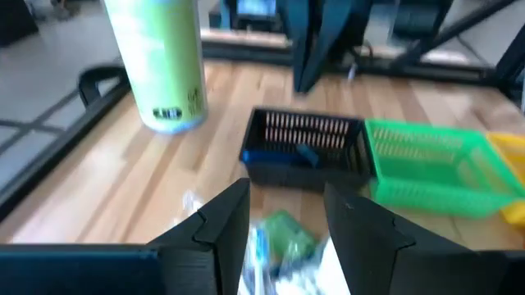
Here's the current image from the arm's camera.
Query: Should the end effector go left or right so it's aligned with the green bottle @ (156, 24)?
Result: left
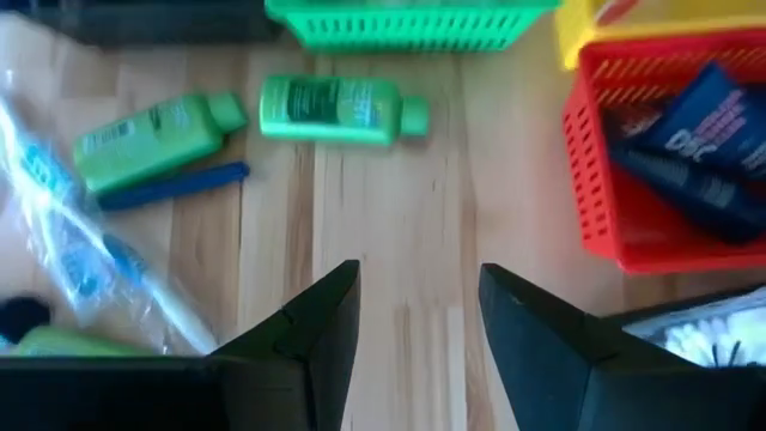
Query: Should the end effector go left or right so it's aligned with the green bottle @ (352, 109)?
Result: left
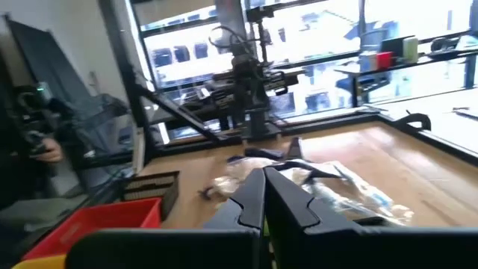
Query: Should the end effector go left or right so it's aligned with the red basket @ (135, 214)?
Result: left
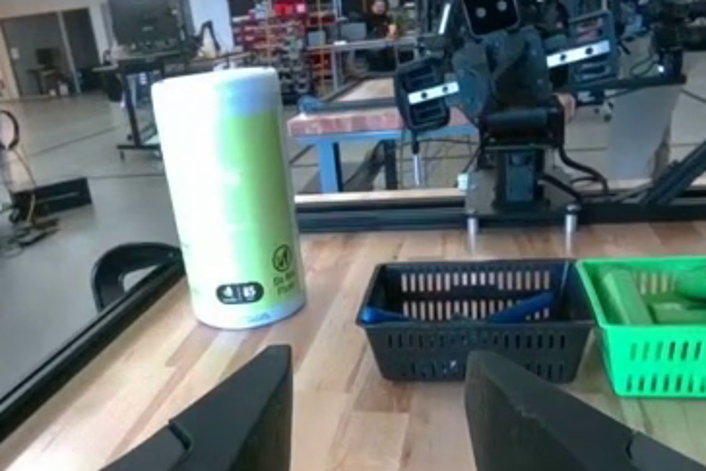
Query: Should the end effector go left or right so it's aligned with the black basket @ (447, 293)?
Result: right
